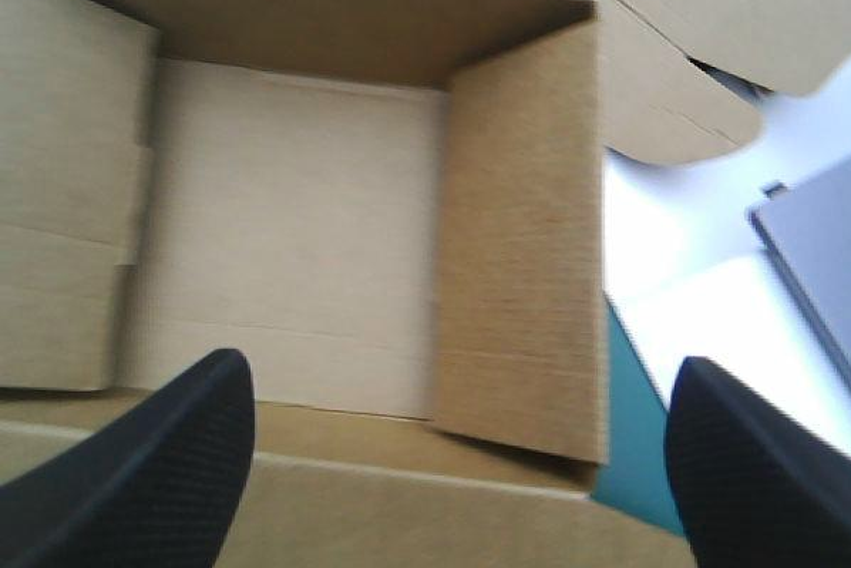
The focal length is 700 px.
| gripper advance needed to reach the box @ (283, 222) (cm) | 24.9 |
| the box @ (283, 222) lateral position vs fingertips (cm) | left 9.3 |
